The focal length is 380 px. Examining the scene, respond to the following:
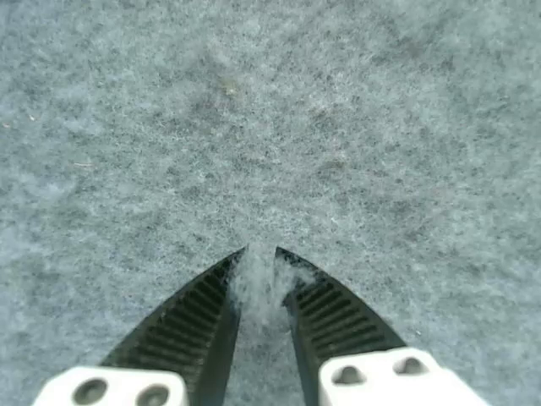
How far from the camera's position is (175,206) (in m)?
0.136

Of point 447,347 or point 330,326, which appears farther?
point 447,347

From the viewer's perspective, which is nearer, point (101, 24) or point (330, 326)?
point (330, 326)

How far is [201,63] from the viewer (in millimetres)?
139

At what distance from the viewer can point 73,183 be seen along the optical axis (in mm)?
138

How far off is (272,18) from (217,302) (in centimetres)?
10.2

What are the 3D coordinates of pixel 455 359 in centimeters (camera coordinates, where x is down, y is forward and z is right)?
(5.3, 13.0, 6.3)

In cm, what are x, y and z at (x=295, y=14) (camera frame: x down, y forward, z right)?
(-6.9, 14.0, 0.9)

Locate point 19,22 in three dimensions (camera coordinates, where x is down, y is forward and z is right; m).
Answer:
(-0.068, 0.143, -0.094)

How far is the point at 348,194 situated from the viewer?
135 mm

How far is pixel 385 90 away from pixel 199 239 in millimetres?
85

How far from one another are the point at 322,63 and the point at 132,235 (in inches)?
3.62

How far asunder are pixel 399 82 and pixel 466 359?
0.099 metres

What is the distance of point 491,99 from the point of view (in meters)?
0.135

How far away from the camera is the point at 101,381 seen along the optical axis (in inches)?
2.89

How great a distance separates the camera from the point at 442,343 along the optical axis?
0.131m

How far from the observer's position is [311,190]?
0.443 ft

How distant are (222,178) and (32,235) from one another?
0.234 ft

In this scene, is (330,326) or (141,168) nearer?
(330,326)

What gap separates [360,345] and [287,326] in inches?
1.81

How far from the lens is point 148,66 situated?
14.0cm
